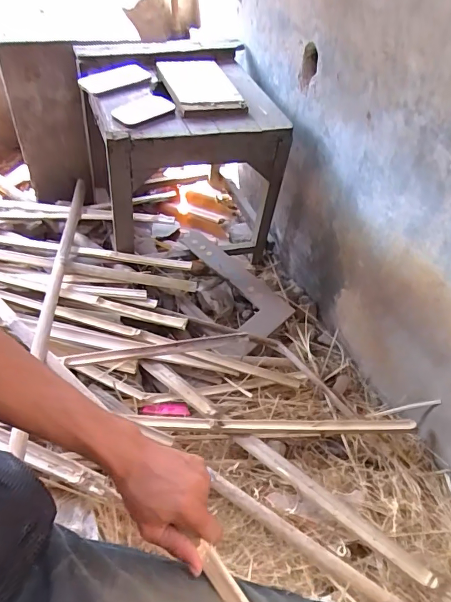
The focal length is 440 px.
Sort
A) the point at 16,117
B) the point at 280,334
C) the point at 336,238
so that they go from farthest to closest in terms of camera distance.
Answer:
the point at 16,117 > the point at 280,334 > the point at 336,238

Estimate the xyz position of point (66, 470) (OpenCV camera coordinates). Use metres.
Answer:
(-0.281, 0.300, 0.772)

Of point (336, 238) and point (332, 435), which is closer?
point (332, 435)

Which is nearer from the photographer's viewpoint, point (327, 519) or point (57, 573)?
point (57, 573)

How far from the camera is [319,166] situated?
1.00 metres

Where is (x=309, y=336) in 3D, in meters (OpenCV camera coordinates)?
(0.207, 0.087, 1.080)

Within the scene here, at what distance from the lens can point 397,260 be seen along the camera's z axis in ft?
2.81

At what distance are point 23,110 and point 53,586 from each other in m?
1.19

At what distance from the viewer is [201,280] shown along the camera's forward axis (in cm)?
126.6

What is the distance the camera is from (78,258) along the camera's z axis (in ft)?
3.69

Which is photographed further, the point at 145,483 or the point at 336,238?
the point at 336,238

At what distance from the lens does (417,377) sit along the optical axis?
3.005 feet

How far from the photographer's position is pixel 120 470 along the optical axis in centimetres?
44.1

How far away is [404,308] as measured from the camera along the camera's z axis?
877 mm

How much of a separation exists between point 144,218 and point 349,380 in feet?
2.40

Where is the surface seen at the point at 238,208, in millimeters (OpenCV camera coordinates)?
(44, -313, 1478)

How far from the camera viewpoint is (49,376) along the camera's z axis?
0.46 m

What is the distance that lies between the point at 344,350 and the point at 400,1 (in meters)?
0.72

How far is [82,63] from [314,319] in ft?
2.98

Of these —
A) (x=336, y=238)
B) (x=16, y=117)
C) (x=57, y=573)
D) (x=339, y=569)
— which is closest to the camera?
(x=57, y=573)

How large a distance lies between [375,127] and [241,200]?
0.69 m

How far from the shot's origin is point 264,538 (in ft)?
2.58

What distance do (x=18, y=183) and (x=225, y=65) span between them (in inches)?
30.52
